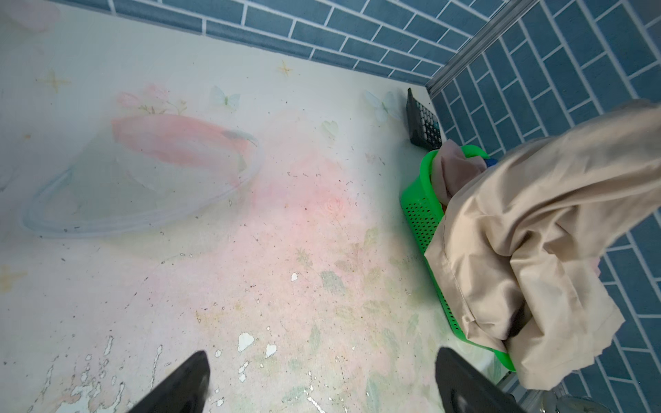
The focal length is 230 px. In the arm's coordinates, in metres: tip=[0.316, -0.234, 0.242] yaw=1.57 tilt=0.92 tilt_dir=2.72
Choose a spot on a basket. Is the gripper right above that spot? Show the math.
Basket: pixel (421, 205)
Where the gripper would land: (230, 330)
Gap right in the image: about 0.306 m
Gap up in the image: about 0.194 m
Image right, in the arm's axes = (cos(yaw), sin(yaw)) = (cos(1.57), sin(1.57)) = (0.001, 1.000)
Image up, in the arm's axes = (-sin(yaw), cos(yaw)) = (-1.000, 0.001)
Move = gap right * image right + gap up * image up = 0.306 * (0.001, 1.000) + 0.194 * (-1.000, 0.001) = (-0.194, 0.306) m
Target = tip + move = (0.316, -0.234) + (-0.194, 0.306) = (0.122, 0.072) m
Distance to move = sqrt((-0.194)^2 + 0.306^2) = 0.362 m
Lined up (within 0.02 m)? 0.362 >= 0.02, so no
